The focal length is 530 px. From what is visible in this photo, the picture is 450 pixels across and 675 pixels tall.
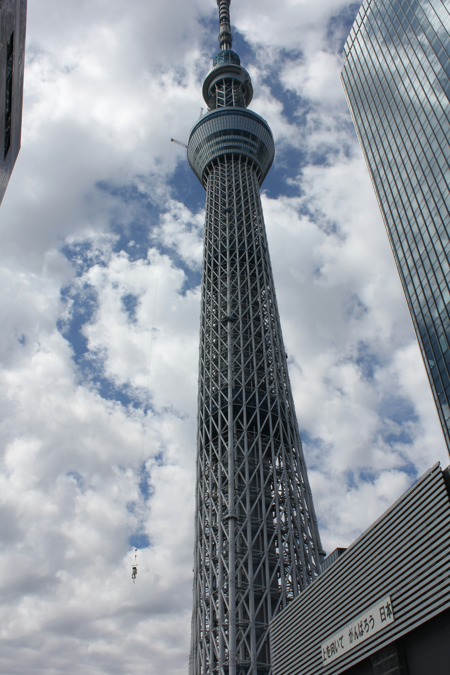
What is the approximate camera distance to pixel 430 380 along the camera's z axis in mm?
63656

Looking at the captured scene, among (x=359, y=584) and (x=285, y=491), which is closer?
(x=359, y=584)

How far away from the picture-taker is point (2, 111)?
1200 inches

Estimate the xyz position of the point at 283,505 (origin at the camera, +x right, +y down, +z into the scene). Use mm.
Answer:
(7000, 20267, 64188)

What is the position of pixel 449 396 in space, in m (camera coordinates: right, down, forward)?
(24.73, 6.53, 58.84)

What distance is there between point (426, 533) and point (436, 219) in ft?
160

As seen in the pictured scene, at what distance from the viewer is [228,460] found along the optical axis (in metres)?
66.3

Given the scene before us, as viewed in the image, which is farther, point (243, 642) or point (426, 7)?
point (426, 7)

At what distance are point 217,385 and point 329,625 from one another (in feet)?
134

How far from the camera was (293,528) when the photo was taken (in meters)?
63.0

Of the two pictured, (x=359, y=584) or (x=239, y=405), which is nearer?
(x=359, y=584)

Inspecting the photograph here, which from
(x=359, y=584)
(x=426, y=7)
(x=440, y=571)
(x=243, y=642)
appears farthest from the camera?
(x=426, y=7)

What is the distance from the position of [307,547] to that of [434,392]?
23.4 meters

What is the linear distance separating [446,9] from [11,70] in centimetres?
6351

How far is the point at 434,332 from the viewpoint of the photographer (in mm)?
63688

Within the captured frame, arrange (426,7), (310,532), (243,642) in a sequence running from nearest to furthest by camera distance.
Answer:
(243,642)
(310,532)
(426,7)

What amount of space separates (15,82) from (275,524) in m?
50.9

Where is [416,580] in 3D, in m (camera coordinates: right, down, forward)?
(10.19, 12.94, 28.36)

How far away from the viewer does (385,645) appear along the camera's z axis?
1164 inches

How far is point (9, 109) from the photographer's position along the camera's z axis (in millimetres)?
33656

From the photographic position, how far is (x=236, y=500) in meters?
63.1

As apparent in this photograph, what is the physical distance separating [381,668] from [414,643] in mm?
3543

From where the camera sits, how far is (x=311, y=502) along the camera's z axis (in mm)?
67312
